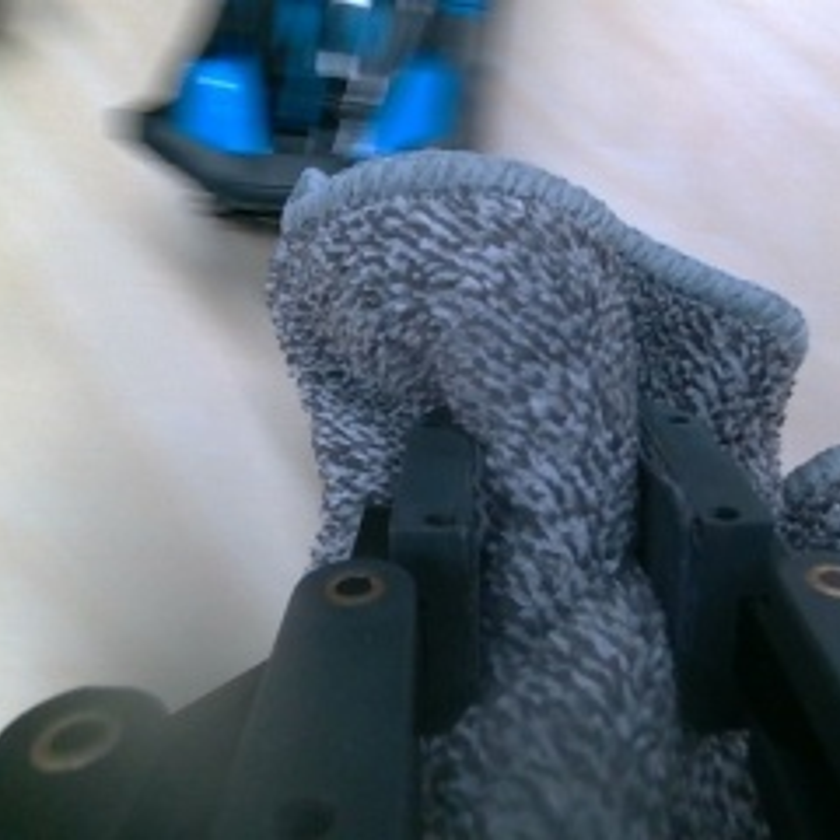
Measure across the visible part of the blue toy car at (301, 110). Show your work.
Physical span ≈ 6.8 cm
Edge pixels: (148, 110), (467, 110)
Apparent span = 467 - 148 = 319 px
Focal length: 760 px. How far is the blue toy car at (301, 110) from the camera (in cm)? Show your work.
Depth = focal length * physical span / apparent span = 760 * 6.8 / 319 = 16.2 cm
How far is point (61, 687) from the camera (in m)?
0.140
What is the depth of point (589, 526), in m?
0.083
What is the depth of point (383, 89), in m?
0.164
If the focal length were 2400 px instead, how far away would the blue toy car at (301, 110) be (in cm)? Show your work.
Depth = focal length * physical span / apparent span = 2400 * 6.8 / 319 = 51.2 cm
